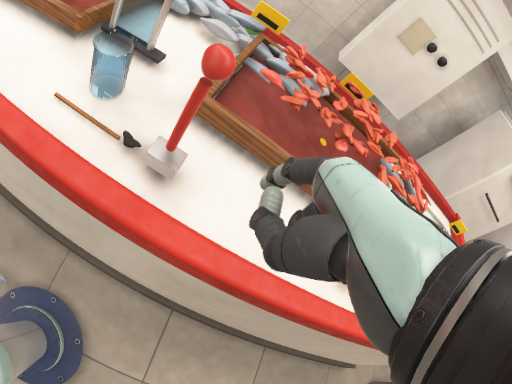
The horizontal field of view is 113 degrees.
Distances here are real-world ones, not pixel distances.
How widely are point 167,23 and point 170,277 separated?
825mm

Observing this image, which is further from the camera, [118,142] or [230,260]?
[118,142]

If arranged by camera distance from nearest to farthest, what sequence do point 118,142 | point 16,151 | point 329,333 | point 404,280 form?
point 404,280
point 16,151
point 118,142
point 329,333

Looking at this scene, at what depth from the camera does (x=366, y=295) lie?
72 mm

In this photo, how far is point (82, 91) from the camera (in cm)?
46.9

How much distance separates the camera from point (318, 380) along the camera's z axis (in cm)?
141.2

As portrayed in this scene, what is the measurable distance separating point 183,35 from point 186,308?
1.145 metres

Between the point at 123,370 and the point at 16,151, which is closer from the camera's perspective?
the point at 16,151

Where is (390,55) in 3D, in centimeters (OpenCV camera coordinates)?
(93.9, -95.3, 146.2)

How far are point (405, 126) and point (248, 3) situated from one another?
182.1cm

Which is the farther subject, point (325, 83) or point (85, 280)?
point (85, 280)

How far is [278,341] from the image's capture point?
3.848 feet

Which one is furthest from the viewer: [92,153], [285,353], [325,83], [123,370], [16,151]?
[285,353]

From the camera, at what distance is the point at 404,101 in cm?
168.3

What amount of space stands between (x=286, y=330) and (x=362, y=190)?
895mm

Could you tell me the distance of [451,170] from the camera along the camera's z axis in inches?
66.54

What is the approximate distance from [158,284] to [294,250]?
90.8 cm

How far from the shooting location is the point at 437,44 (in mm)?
1252

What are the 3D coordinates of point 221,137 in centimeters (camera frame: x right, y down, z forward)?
(-8.7, -13.7, 63.6)

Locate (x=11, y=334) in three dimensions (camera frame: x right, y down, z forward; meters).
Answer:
(-0.702, 0.409, 0.419)

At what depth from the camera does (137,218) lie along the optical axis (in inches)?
14.56

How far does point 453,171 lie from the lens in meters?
1.666

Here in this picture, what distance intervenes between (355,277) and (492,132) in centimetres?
234.7
